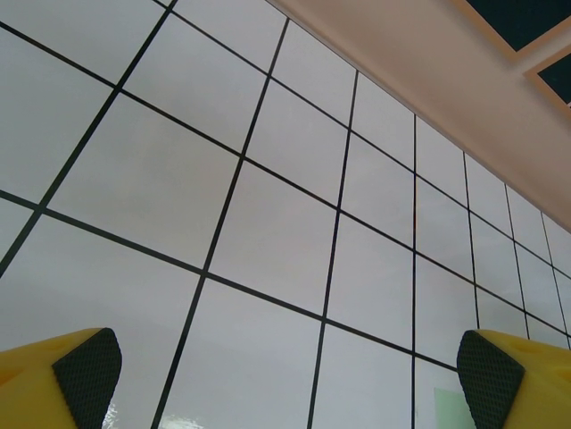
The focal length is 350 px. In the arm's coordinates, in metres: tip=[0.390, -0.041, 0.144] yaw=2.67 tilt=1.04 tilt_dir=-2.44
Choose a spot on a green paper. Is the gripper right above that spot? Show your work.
Green paper: at (452, 411)
Going straight down, the gripper lands at: (154, 367)
Offset right in the image ≈ 0.261 m
Offset up in the image ≈ -0.029 m
Image right, in the arm's axes = (cos(yaw), sin(yaw)) = (cos(2.67), sin(2.67)) = (-0.891, 0.454)
Image up, in the arm's axes = (-sin(yaw), cos(yaw)) = (-0.454, -0.891)
Move = offset right × image right + offset up × image up = 0.261 × (-0.891, 0.454) + (-0.029) × (-0.454, -0.891) = (-0.219, 0.144) m
New position = tip + move = (0.390, -0.041) + (-0.219, 0.144) = (0.171, 0.103) m
Length of the move = √((-0.219)² + 0.144²) = 0.262 m
Lined up (within 0.02 m)? 0.262 ≥ 0.02, so no
